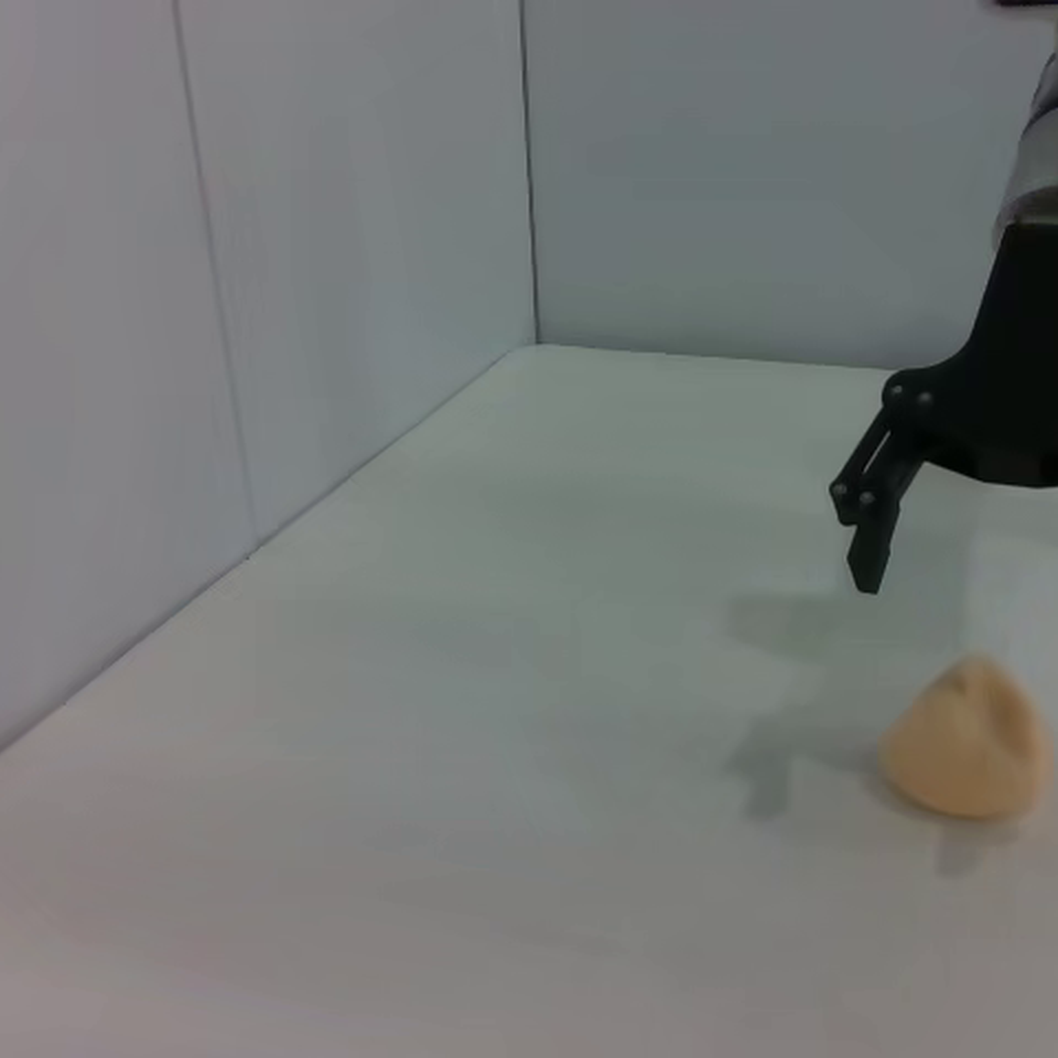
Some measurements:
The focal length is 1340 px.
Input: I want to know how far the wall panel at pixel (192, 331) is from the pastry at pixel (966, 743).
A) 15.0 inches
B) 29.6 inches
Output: A
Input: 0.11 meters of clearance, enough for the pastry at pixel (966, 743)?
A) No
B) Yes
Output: B
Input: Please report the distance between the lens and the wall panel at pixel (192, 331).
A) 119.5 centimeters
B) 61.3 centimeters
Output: B
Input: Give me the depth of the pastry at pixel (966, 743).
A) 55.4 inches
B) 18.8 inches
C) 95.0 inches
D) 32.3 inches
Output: B
